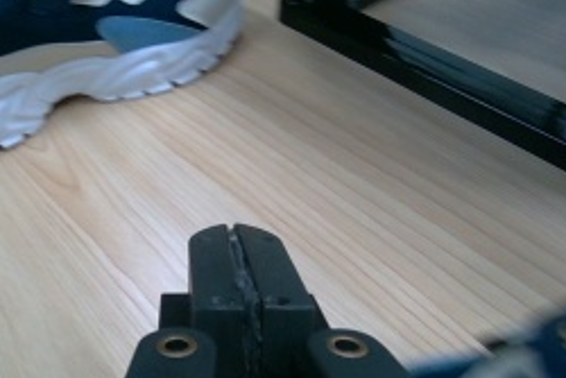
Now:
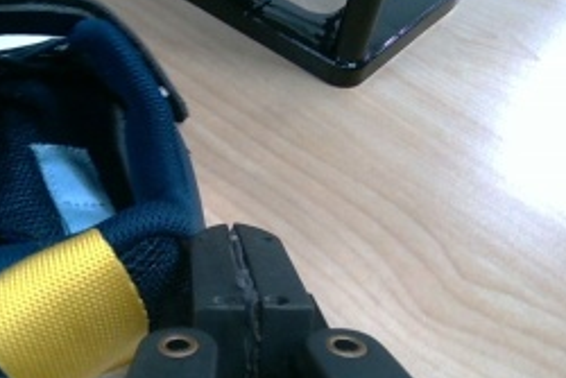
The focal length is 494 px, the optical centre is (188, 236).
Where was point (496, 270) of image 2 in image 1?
out of view
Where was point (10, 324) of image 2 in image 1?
out of view
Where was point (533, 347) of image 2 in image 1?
out of view
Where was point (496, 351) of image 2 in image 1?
out of view
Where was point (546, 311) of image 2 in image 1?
out of view
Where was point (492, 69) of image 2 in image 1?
out of view
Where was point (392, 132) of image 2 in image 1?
out of view
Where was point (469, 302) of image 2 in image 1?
out of view
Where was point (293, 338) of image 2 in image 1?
on the gripper
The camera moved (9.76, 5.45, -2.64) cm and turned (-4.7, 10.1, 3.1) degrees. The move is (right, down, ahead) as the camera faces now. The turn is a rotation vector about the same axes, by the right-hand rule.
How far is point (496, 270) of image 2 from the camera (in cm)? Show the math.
In image 1: out of view, so can't triangulate
Estimated depth ≈ 19.9 cm
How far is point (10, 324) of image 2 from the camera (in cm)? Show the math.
In image 1: out of view, so can't triangulate
Estimated depth ≈ 8.8 cm
